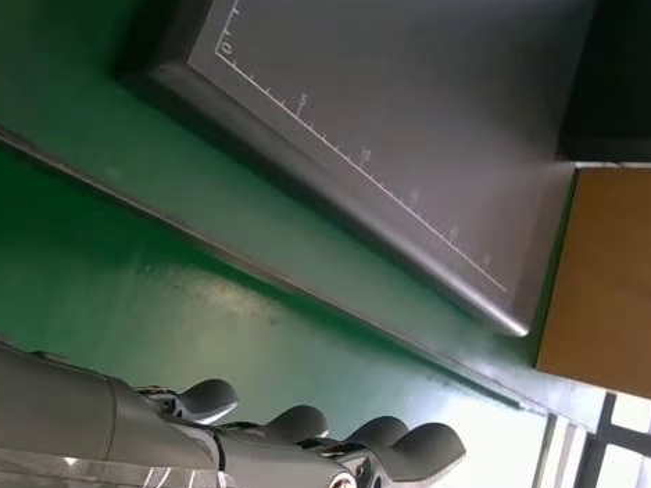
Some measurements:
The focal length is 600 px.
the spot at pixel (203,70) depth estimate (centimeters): 22
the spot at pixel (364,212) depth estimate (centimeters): 31
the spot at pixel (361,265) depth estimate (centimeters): 36
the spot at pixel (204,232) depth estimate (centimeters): 28
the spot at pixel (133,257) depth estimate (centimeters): 26
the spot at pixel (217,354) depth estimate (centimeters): 30
